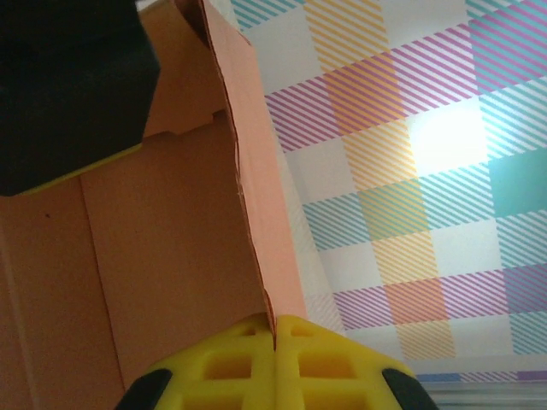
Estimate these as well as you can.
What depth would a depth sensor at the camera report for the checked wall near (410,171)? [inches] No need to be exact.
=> 19 in or so.
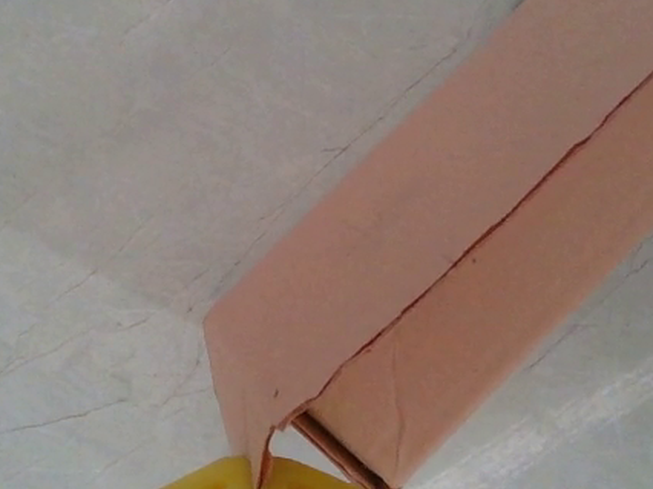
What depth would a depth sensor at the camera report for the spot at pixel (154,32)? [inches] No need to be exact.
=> 8 in or so.
